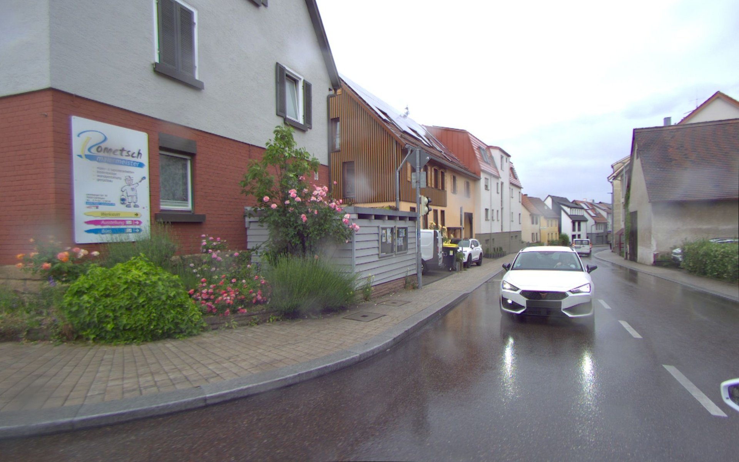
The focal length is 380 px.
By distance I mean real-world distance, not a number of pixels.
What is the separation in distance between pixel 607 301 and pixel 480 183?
2719 cm

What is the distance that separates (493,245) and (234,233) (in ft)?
108

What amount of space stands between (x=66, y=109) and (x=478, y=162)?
106 ft

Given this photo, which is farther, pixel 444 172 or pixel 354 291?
pixel 444 172

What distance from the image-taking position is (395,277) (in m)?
11.2

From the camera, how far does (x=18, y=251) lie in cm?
531

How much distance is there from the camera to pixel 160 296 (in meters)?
5.18

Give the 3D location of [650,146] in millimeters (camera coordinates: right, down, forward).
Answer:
(19623, -5909, 26737)

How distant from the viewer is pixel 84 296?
4864 millimetres

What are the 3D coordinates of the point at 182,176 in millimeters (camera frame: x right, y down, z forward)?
(-4251, -1239, 8478)

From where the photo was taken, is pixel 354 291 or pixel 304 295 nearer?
pixel 304 295

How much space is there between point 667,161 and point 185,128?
29654 millimetres

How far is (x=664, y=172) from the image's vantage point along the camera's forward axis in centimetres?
2508

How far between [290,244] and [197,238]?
6.31 ft

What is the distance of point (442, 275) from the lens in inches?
617

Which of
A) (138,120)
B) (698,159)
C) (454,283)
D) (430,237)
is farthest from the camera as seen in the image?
(698,159)

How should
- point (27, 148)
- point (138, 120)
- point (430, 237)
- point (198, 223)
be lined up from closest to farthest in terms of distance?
point (27, 148), point (138, 120), point (198, 223), point (430, 237)

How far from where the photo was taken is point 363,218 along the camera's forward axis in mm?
9321

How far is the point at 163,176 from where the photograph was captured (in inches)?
321

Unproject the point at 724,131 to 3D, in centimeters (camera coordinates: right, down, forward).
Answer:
(2371, -661, 2551)

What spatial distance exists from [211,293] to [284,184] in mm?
3376

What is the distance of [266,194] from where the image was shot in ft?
30.6

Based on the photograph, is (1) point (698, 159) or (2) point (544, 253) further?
(1) point (698, 159)
